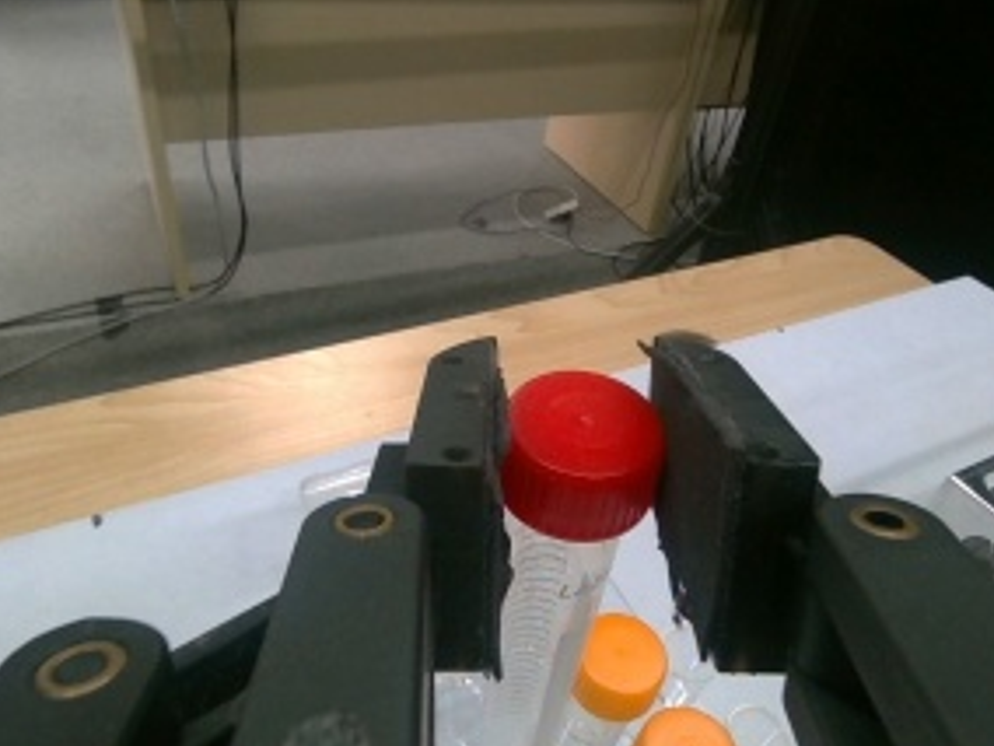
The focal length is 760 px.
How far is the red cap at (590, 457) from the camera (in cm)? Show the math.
Actual size ≈ 1.9 cm
Edges: (512, 447), (658, 467)
Apparent size = √((658 − 512)² + (467 − 447)²) = 147 px
Distance from the camera = focal length × actual size ÷ apparent size = 760 × 1.9 ÷ 147 = 9.8 cm
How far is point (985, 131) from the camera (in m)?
1.07
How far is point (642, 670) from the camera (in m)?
0.16
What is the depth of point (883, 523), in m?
0.07
